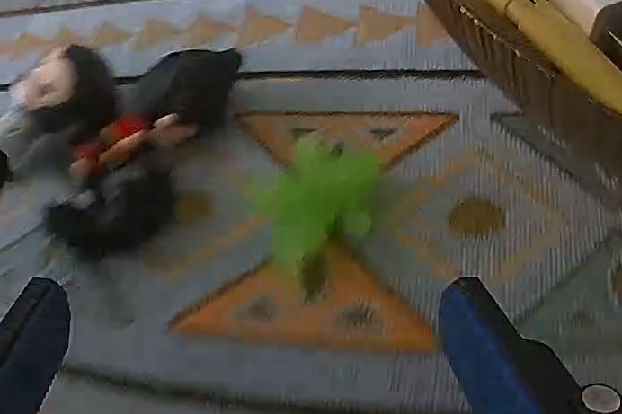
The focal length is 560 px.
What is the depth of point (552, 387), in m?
0.071
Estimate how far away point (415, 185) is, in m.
0.179
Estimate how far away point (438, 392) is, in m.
0.136
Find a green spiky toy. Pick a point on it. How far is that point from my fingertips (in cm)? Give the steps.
Where the fingertips would meet: at (253, 290), depth ≈ 12.9 cm
Green spiky toy: at (321, 199), depth ≈ 16.3 cm
Ahead = object depth − fingertip depth = 16.3 − 12.9 = 3.4 cm
Right of the fingertips ≈ 2.0 cm
Down from the fingertips ≈ -1.8 cm
Distance = √(ahead² + right² + down²) = √(3.4² + 2.0² + (-1.8)²) = 4.3 cm
